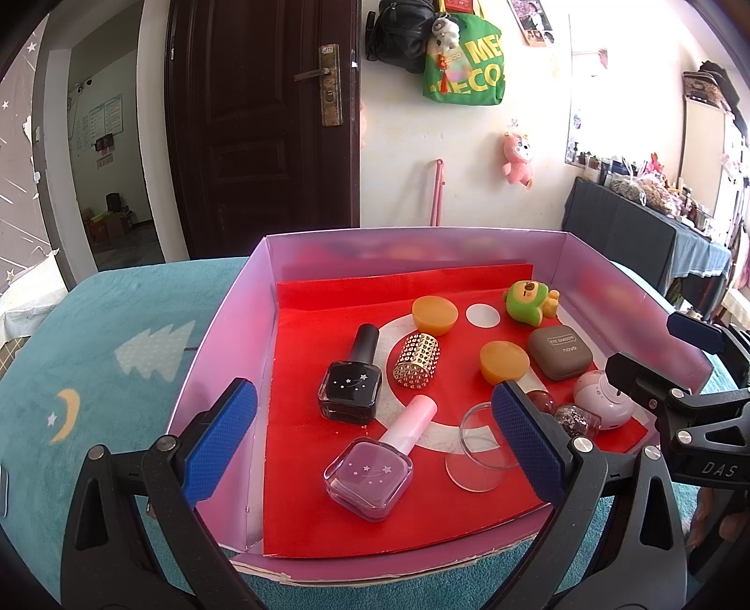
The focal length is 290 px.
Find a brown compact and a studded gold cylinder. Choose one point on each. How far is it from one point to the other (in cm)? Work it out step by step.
Brown compact: at (558, 350), depth ≈ 18.1 cm
Studded gold cylinder: at (417, 361), depth ≈ 17.4 cm
Offset across the image ≈ 11.1 cm
Depth offset = 18.1 − 17.4 = 0.7 cm
Straight-line distance = √(offset across the image² + depth offset²) = √(11.1² + 0.7²) = 11.1 cm
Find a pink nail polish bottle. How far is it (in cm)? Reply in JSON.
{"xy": [371, 475], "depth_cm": 11.4}
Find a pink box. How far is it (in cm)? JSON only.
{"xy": [613, 310], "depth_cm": 20.2}
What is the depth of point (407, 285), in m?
0.256
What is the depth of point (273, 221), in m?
0.953
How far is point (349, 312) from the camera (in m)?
0.249
